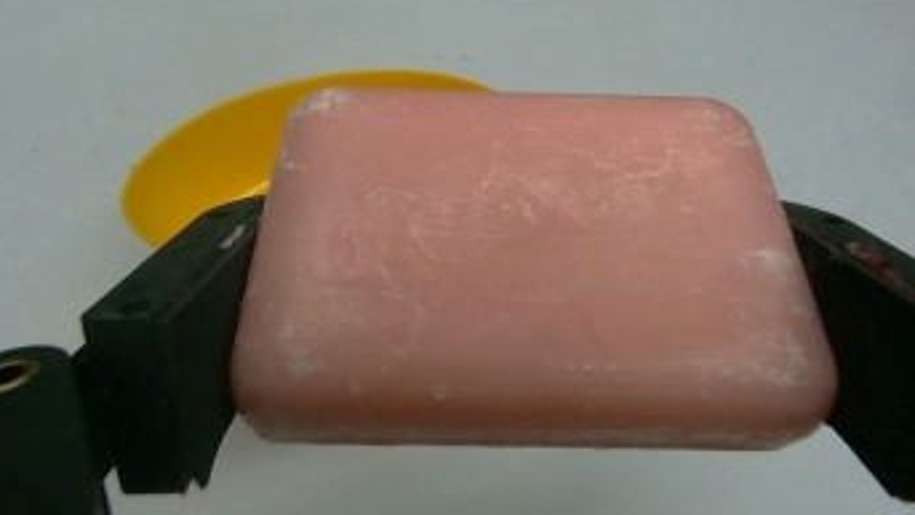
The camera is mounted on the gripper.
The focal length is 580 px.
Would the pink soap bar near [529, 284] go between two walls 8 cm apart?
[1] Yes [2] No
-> 1
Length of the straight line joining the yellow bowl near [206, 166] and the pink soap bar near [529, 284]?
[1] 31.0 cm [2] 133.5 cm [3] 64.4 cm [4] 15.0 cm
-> 4
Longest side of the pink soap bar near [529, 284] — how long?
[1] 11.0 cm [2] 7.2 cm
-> 2
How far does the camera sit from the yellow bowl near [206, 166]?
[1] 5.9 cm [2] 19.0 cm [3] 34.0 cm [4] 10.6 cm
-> 2
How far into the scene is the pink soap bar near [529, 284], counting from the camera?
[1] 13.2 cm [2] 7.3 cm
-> 2
